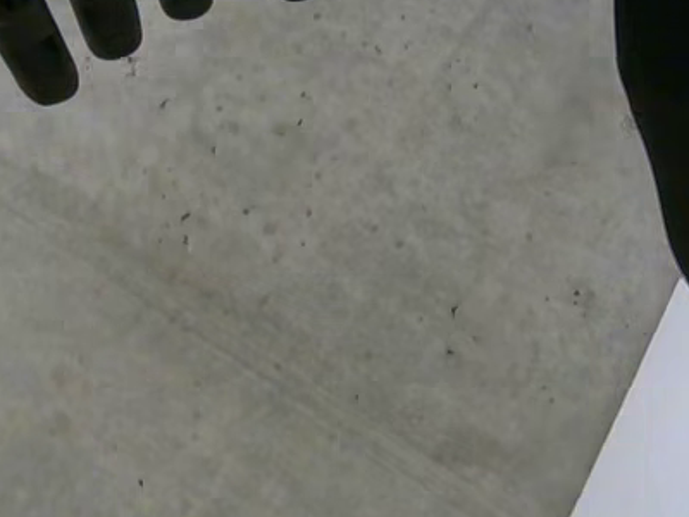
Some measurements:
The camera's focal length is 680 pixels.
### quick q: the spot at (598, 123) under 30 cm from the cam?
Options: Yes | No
No

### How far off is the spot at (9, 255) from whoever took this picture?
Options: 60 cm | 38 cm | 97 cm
60 cm

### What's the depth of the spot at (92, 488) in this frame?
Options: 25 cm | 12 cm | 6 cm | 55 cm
55 cm

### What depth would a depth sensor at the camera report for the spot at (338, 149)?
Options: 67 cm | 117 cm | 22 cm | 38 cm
67 cm

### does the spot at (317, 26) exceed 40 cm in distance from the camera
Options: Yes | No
Yes

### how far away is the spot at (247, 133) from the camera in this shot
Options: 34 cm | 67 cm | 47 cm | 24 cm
67 cm

